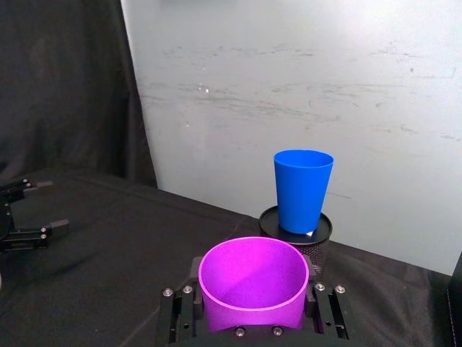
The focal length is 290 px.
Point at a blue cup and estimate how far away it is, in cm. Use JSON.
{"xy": [302, 170], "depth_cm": 27.9}
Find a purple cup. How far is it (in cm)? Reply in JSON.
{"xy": [253, 277], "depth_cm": 16.4}
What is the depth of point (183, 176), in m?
1.011
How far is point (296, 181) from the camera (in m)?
0.286
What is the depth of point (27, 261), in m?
0.425
